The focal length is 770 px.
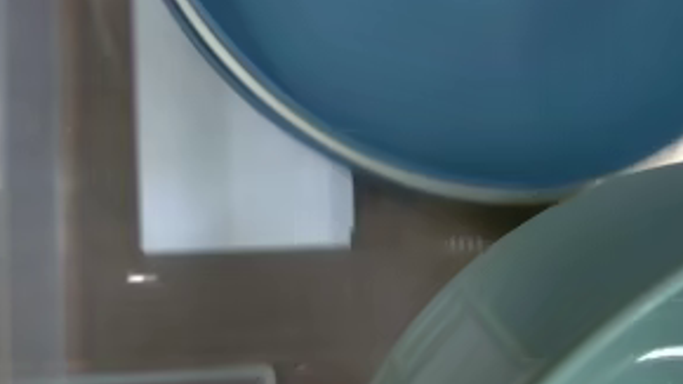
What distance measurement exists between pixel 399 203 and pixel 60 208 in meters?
0.11

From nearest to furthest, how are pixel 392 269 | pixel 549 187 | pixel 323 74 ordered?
pixel 549 187
pixel 323 74
pixel 392 269

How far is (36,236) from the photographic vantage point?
238 mm

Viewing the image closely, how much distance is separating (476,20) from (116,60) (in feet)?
0.38

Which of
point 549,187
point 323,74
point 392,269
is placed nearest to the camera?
point 549,187

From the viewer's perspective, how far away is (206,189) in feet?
0.83

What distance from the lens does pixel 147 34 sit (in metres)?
0.25

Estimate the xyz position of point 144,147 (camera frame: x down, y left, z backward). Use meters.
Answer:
(-0.014, 0.063, -0.248)

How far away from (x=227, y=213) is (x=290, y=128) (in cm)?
7.3

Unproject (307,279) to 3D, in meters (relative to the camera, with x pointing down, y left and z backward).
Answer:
(0.030, 0.012, -0.263)

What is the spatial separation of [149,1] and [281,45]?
5.5 centimetres

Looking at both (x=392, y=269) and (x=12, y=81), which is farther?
(x=392, y=269)

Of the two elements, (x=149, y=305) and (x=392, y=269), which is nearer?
(x=149, y=305)

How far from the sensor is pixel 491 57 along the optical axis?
0.818 feet

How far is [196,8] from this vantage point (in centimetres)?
18.0

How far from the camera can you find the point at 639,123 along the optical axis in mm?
228

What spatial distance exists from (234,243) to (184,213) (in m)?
0.02

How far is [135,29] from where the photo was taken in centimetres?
24.8

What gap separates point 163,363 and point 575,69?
164 millimetres

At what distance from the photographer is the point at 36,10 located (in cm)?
24.0

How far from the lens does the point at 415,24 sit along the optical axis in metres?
0.24

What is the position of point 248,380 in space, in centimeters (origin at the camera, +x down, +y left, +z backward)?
(6.4, 3.2, -25.6)
